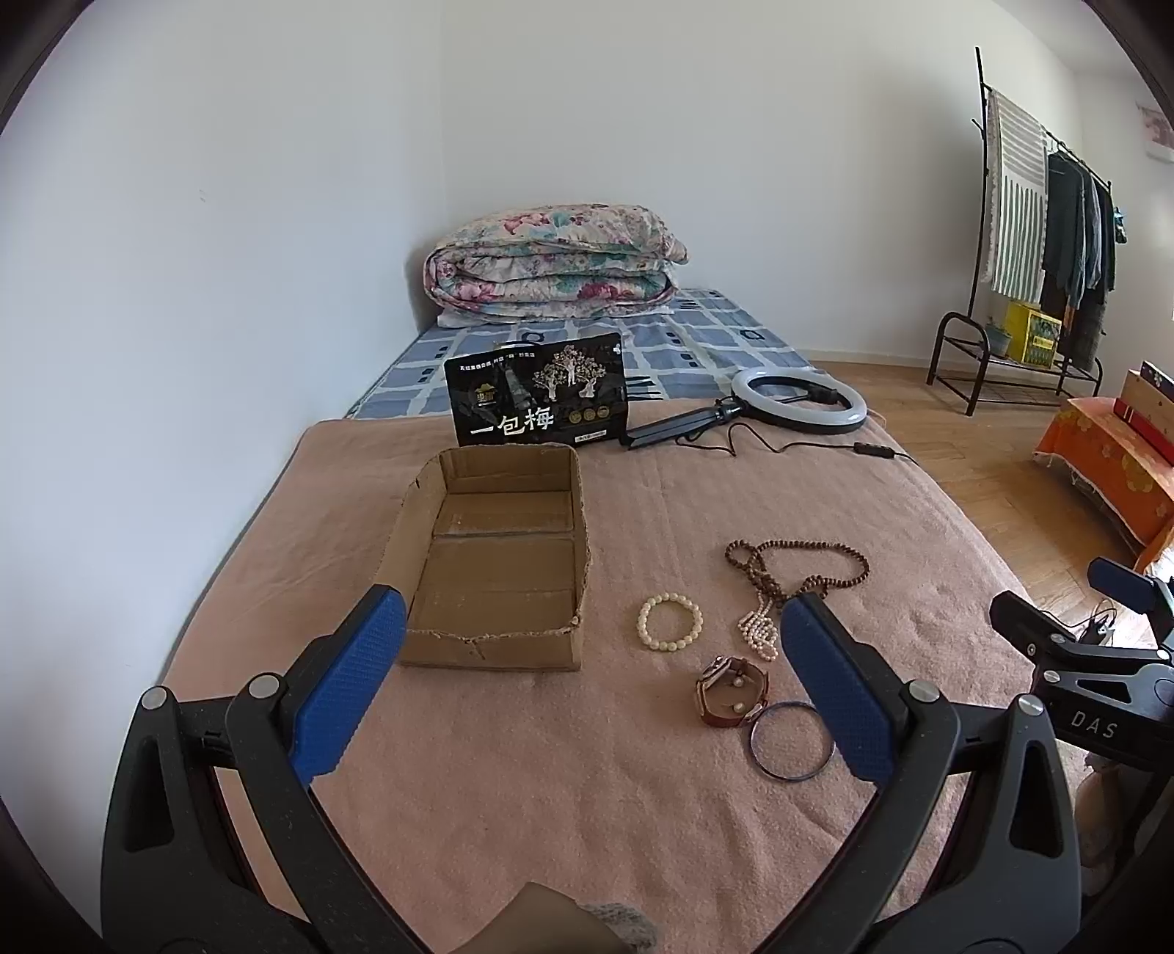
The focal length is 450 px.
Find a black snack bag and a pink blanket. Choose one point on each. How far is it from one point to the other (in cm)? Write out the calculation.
Black snack bag: at (560, 392), depth ≈ 59.0 cm
Pink blanket: at (470, 787), depth ≈ 25.1 cm
Offset across the image ≈ 32.4 cm
Depth offset = 59.0 - 25.1 = 33.9 cm
Total distance = sqrt(offset across the image^2 + depth offset^2) = sqrt(32.4^2 + 33.9^2) = 46.9 cm
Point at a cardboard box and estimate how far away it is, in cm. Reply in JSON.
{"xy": [486, 548], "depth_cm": 45.4}
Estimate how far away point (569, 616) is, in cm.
37.6
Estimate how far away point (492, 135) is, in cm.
132.6
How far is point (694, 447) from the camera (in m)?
0.62
